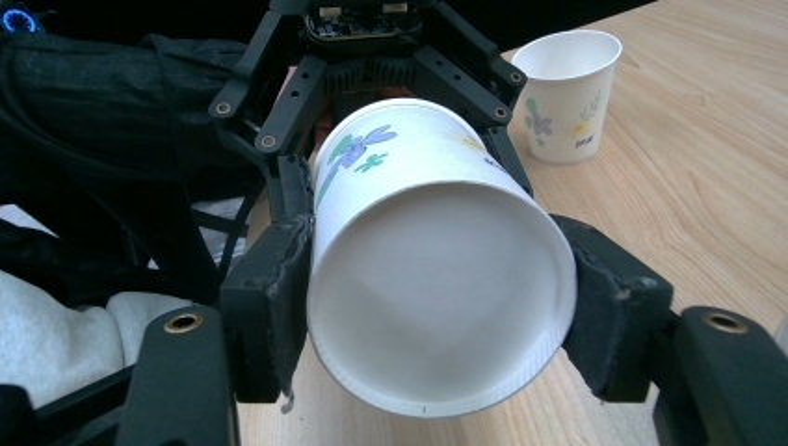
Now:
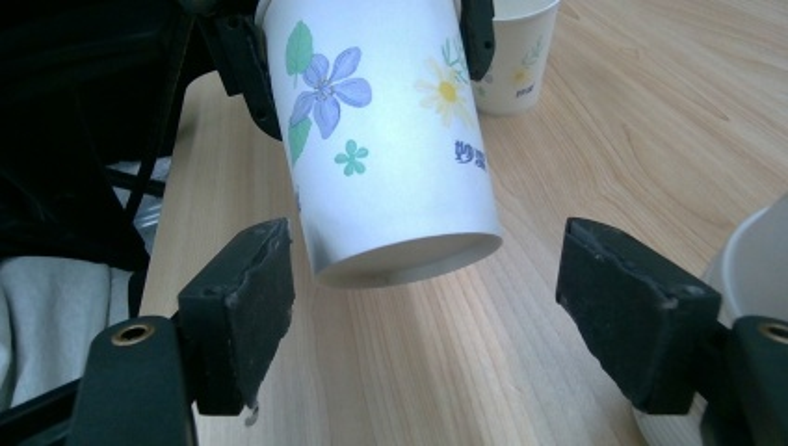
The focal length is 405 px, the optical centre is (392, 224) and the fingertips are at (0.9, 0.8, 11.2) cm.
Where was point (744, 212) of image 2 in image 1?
out of view
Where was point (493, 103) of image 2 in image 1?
[553, 153]
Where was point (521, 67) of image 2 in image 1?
[580, 120]
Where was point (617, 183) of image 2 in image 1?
[685, 232]
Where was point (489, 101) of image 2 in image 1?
[549, 151]
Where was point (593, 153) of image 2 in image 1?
[658, 201]
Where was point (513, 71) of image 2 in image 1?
[572, 123]
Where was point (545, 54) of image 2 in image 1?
[604, 106]
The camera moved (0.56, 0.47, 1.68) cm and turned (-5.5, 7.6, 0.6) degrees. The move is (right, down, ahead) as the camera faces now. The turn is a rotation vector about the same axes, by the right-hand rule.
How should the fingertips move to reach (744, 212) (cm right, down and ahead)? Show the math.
Match in image 1: out of view, so can't triangulate
Estimated depth ≈ 22.2 cm
Right of the camera ≈ 19.5 cm
Down from the camera ≈ -0.6 cm
From the fingertips = (right, down, depth) - fingertips = (19.5, -0.6, 22.2) - (0.9, 0.8, 11.2) = (18.6, -1.4, 11.0) cm
Between the fingers? no
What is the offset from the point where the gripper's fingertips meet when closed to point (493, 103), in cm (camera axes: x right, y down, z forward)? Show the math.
Match in image 1: (553, 153)
Lens distortion: small
Without the rotation = (553, 153) rotated by (5.5, -7.6, -0.6) degrees = (495, 115)
Shift in y = 115 - 103 = 12 px
Pixels from centre = 115 - 224 = -109 px
Depth = (focal length · move down - pixels from centre · move ahead) / shift = (405 · 0.47 - (-109) · 1.68) / 12 = (190.35 - (-183.12)) / 12 = 373.47 / 12 = 31.1 cm
Right of the camera = (x - centre x) · depth / focal length = (493 - 392) · 31.1 / 405 = 7.8 cm
Down from the camera = (y - centre y) · depth / focal length = (103 - 224) · 31.1 / 405 = -9.3 cm
From the fingertips = (right, down, depth) - fingertips = (7.8, -9.3, 31.1) - (0.9, 0.8, 11.2) = (6.9, -10.1, 19.9) cm
Between the fingers? no
